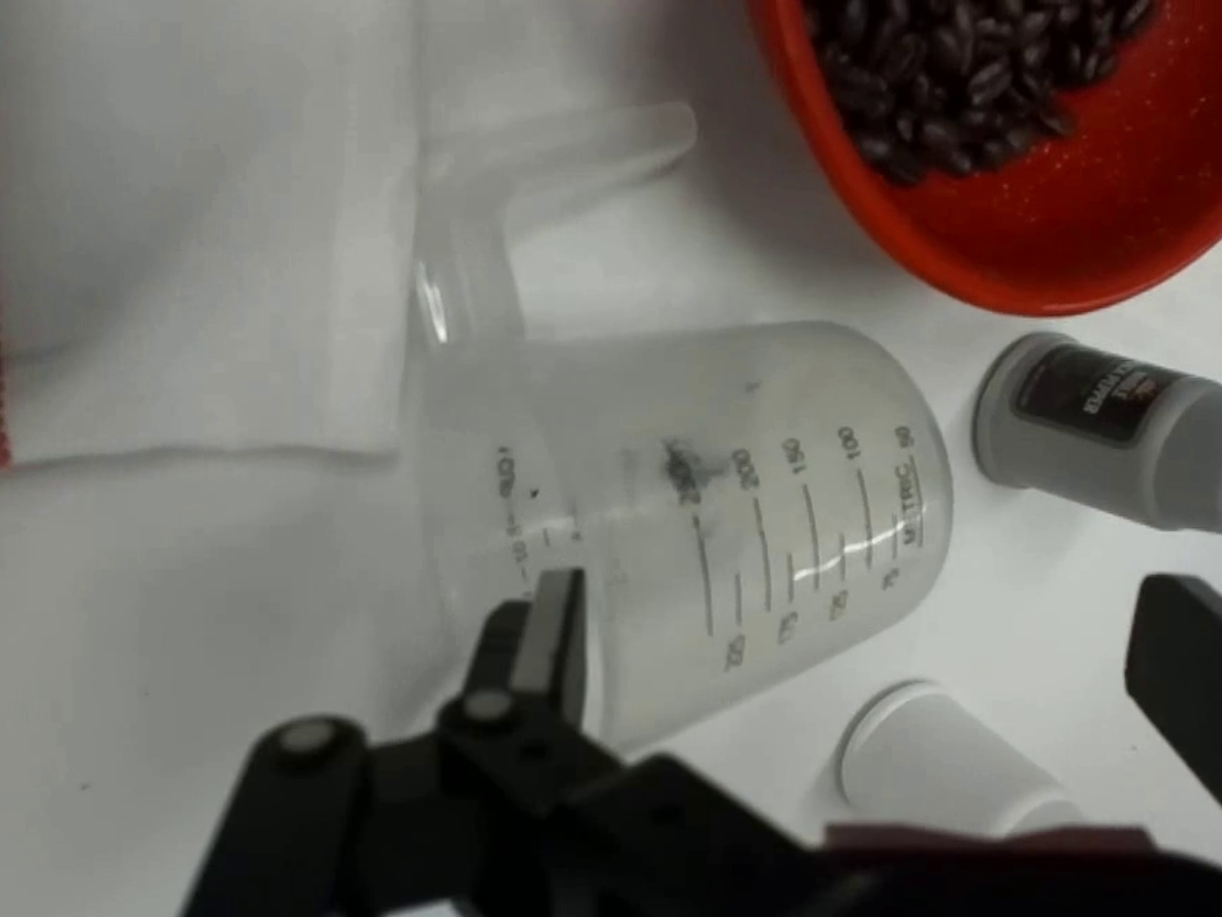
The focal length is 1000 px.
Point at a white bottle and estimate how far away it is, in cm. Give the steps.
Pixel: (953, 767)
Edge pixels: (840, 745), (1043, 769)
Span in pixels = sqrt((1043 - 840)**2 + (769 - 745)**2) = 204 px
Real span ~ 5.6 cm
Depth = focal length * real span / span in pixels = 1000 * 5.6 / 204 = 27.5 cm
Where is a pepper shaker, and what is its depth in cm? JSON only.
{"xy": [1135, 430], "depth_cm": 24.4}
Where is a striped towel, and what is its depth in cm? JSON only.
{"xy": [129, 233], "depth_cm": 16.6}
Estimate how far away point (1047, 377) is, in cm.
27.0
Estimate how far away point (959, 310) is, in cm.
26.4
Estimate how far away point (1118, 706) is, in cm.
34.9
